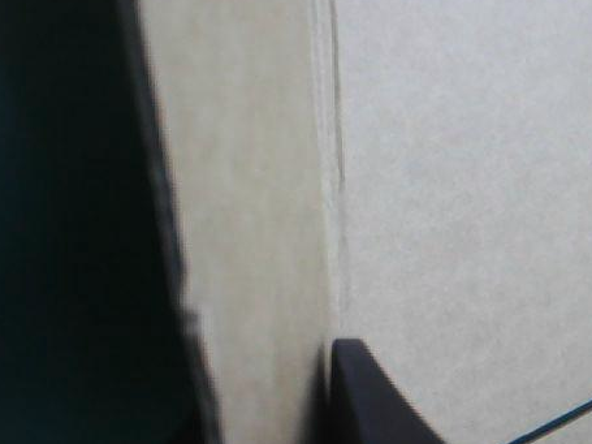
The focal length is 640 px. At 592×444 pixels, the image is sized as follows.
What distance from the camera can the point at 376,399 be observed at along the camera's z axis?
9.3cm

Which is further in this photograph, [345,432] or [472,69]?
[472,69]

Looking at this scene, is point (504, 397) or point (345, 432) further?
point (504, 397)

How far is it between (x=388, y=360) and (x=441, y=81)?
8.0cm

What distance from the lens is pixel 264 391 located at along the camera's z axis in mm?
91

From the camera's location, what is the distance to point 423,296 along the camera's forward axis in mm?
186

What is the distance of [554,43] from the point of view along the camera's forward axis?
0.180 m

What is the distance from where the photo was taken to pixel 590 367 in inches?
9.33

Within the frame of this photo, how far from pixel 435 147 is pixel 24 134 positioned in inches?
3.97

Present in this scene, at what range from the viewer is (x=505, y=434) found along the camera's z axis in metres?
0.225

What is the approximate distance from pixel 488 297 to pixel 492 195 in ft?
0.108

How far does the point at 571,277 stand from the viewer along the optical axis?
0.215m

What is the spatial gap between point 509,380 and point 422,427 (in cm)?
14.3

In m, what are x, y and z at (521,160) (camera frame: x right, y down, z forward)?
(0.065, -0.018, 0.188)

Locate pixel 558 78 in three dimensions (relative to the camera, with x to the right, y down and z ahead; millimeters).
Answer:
(75, -41, 185)

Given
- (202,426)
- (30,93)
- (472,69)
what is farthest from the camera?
(472,69)

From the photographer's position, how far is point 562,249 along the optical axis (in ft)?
0.685

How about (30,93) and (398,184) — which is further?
(398,184)

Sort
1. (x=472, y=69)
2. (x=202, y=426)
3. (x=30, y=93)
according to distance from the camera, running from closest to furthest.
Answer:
(x=202, y=426) → (x=30, y=93) → (x=472, y=69)

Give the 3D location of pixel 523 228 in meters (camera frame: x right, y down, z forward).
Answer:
(0.069, 0.002, 0.197)

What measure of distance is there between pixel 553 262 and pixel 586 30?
0.071 metres

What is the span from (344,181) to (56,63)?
7.2 centimetres

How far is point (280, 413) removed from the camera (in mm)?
95
